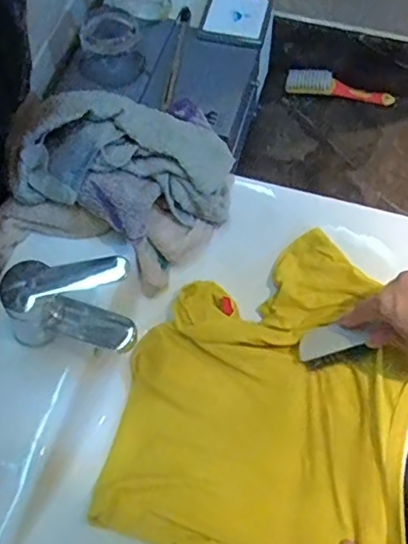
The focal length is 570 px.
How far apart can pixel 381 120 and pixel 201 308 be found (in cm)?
42.6

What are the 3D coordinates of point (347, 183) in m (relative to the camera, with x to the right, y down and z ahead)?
(0.203, -0.126, 0.786)

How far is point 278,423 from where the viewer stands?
572 millimetres

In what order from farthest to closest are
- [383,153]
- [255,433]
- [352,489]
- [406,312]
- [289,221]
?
1. [383,153]
2. [289,221]
3. [255,433]
4. [352,489]
5. [406,312]

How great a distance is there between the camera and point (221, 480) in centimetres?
54.9

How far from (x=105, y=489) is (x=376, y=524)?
0.247 meters

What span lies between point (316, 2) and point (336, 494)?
627mm

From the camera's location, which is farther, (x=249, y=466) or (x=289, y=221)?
(x=289, y=221)

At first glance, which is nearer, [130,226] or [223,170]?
[130,226]

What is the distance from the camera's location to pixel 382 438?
51.8cm

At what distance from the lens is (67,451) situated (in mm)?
541

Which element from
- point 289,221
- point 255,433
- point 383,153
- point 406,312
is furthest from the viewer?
point 383,153

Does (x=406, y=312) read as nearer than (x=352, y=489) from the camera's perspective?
Yes

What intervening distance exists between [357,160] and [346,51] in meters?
0.161

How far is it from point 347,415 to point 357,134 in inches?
17.28

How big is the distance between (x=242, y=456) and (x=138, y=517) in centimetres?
11.1

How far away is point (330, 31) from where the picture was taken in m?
0.786

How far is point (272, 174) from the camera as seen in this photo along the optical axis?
2.581ft

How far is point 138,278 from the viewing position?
623 mm

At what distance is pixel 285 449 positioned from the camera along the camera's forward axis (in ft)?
1.826

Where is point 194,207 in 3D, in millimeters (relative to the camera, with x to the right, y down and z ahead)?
(-10, -69, 601)

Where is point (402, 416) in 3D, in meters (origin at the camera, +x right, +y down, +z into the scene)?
(0.180, 0.130, 0.515)

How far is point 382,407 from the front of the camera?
529mm
